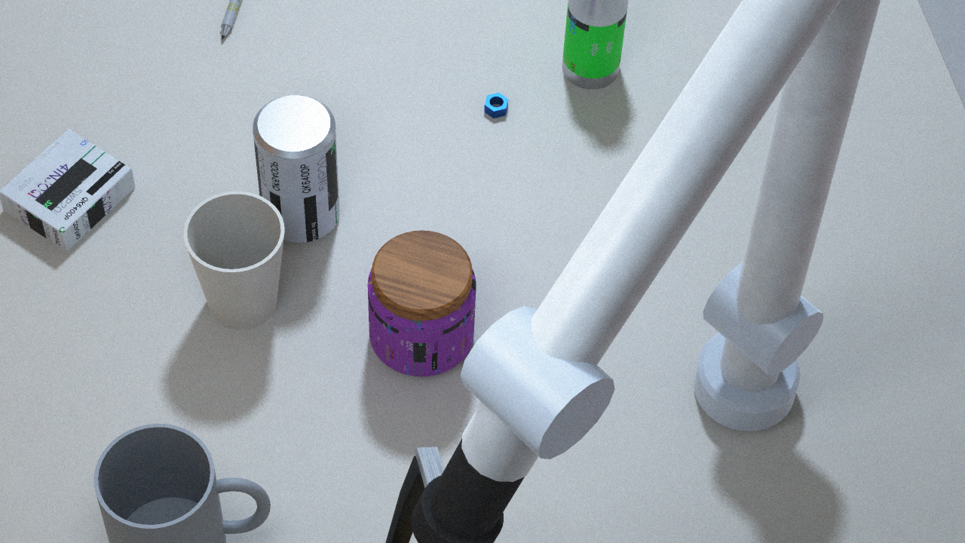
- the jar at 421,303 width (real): 0.08 m.
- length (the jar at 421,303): 0.12 m.
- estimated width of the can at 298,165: 0.06 m.
